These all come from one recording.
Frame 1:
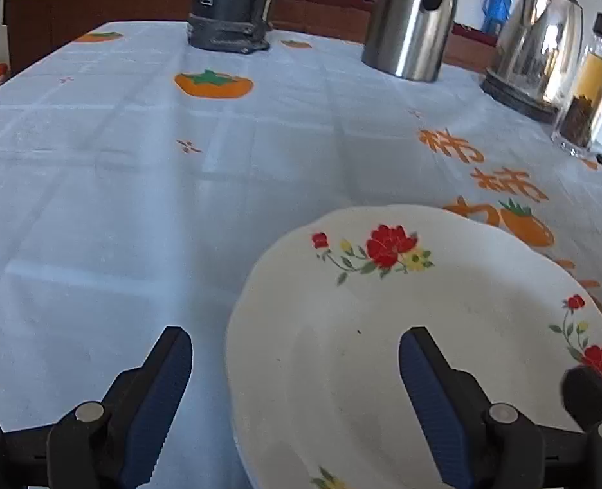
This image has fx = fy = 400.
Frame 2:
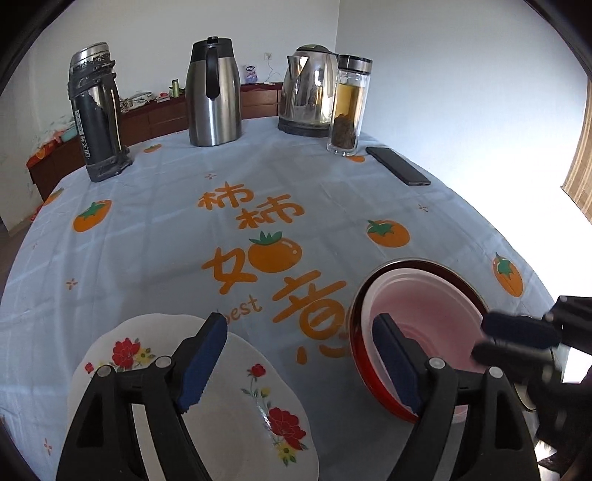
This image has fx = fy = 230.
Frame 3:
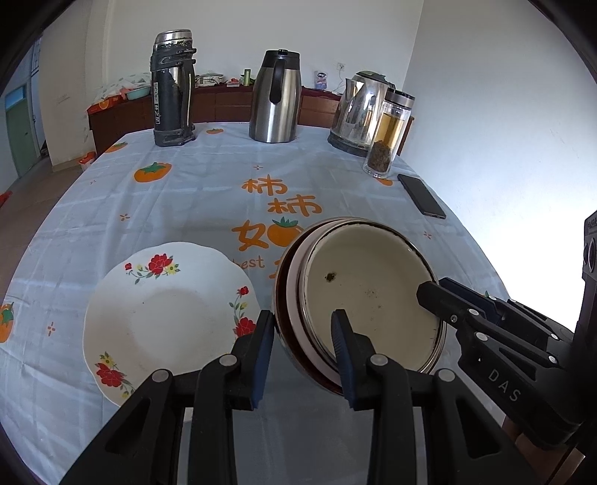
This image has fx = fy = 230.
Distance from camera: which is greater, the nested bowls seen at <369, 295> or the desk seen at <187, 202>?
desk

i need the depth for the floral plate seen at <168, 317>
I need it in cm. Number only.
19.3

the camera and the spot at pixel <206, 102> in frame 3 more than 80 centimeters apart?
yes

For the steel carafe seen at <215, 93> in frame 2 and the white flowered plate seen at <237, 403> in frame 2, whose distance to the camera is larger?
steel carafe

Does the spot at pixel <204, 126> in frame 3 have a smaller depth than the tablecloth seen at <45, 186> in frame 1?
no

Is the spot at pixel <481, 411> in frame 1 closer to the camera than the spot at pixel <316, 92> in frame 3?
yes

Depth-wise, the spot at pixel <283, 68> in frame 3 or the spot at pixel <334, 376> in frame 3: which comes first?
spot at pixel <334, 376> in frame 3

